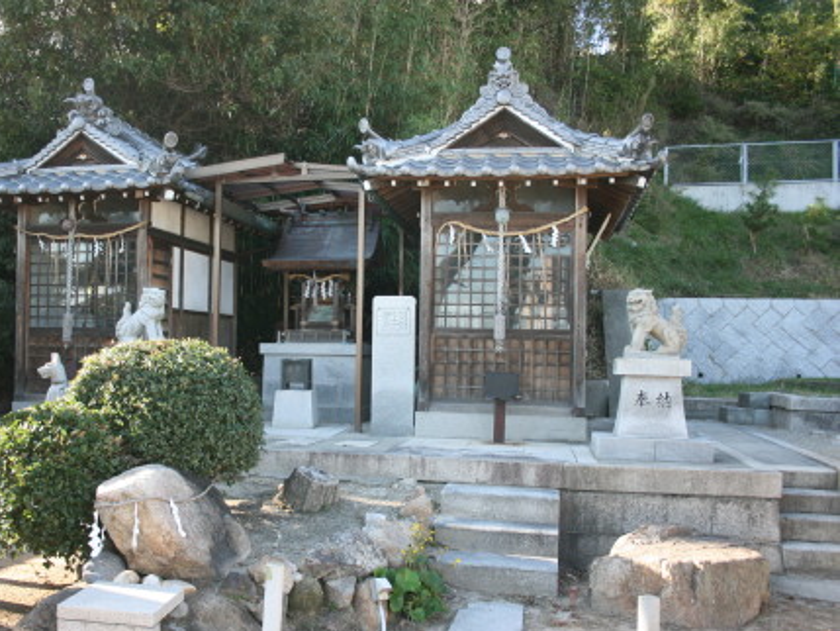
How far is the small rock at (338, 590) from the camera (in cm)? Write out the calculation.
Endpoints: (340, 576), (340, 609)
Real size ~ 25.9 cm
Apparent size = 609 - 576 = 33 px
Focal length ~ 750 px
Distance = focal length * real size / apparent size = 750 * 25.9 / 33 = 588.6 cm
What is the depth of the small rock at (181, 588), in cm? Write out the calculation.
Endpoints: (163, 579), (192, 594)
Real size ~ 22.5 cm
Apparent size = sqrt((192 - 163)**2 + (594 - 579)**2) = 33 px
Distance = focal length * real size / apparent size = 750 * 22.5 / 33 = 511.4 cm
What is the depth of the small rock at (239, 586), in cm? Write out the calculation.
Endpoints: (219, 587), (259, 587)
Real size ~ 29.6 cm
Apparent size = 259 - 219 = 40 px
Distance = focal length * real size / apparent size = 750 * 29.6 / 40 = 555.0 cm
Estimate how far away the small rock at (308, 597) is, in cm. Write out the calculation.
Endpoints: (306, 576), (306, 613)
Real size ~ 28.8 cm
Apparent size = 613 - 576 = 37 px
Distance = focal length * real size / apparent size = 750 * 28.8 / 37 = 583.8 cm
